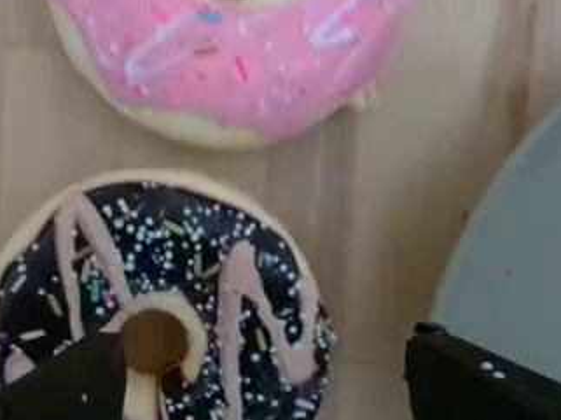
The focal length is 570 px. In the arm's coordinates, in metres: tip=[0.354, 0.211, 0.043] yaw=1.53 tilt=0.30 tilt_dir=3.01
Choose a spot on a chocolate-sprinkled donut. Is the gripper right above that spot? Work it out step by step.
Chocolate-sprinkled donut: pixel (158, 342)
Spot straight below the gripper: (260, 331)
Error right in the image ≈ -0.022 m
Error up in the image ≈ -0.004 m
Image right, in the arm's axes = (cos(yaw), sin(yaw)) = (cos(1.53), sin(1.53)) = (0.041, 0.999)
Image up, in the arm's axes = (-sin(yaw), cos(yaw)) = (-0.999, 0.041)
Move = error right · image right + error up · image up = -0.022 · (0.041, 0.999) + (-0.004) · (-0.999, 0.041) = (0.003, -0.022) m
Target = tip + move = (0.354, 0.211) + (0.003, -0.022) = (0.357, 0.189) m
Distance to move = √(0.003² + (-0.022)²) = 0.022 m
Lined up (within 0.02 m)? 0.022 ≥ 0.02, so no
